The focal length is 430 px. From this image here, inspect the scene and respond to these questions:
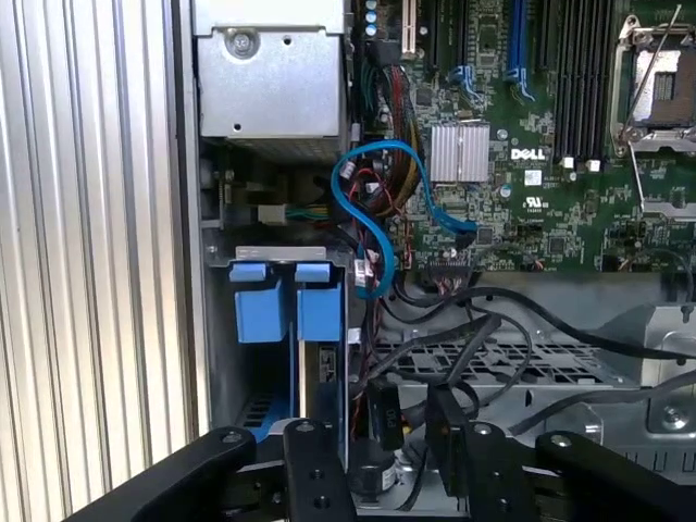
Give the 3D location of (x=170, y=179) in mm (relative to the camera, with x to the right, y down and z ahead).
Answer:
(-149, -73, 360)

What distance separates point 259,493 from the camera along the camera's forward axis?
103 millimetres

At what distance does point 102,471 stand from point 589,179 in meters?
0.489

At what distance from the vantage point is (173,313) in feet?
1.221

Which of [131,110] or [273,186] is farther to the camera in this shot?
[131,110]

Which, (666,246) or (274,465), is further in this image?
(666,246)

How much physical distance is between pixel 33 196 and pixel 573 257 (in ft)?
1.491

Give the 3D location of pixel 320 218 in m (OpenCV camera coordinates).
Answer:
(-0.018, -0.032, 0.285)

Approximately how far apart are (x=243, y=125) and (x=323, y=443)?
143 mm

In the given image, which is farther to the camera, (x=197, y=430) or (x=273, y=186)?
(x=197, y=430)

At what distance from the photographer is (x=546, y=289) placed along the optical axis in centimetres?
36.6

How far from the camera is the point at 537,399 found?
27.8cm

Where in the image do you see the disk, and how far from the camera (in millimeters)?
(323,382), 224 millimeters

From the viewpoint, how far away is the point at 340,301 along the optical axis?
0.215 m

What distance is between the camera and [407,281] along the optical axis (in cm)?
35.7

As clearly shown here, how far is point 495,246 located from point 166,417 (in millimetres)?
319

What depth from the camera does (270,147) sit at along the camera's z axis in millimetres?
226

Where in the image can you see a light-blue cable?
[378,235]

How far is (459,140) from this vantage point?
32.9 centimetres
